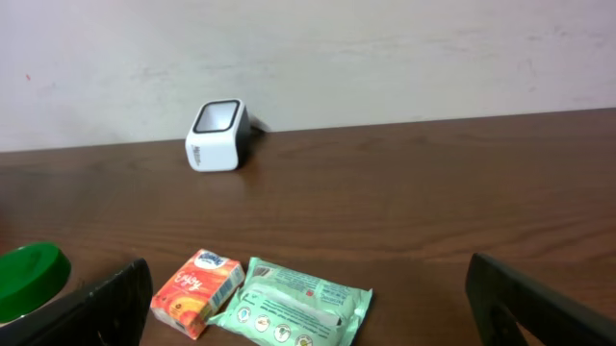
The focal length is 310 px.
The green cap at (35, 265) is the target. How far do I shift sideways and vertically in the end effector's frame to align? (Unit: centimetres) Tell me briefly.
Shift 22.3 centimetres to the left and 10.5 centimetres down.
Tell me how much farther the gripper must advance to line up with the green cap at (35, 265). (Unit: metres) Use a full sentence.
Along the gripper's pointing direction, the green cap at (35, 265) lies ahead of the fingertips by 0.126 metres.
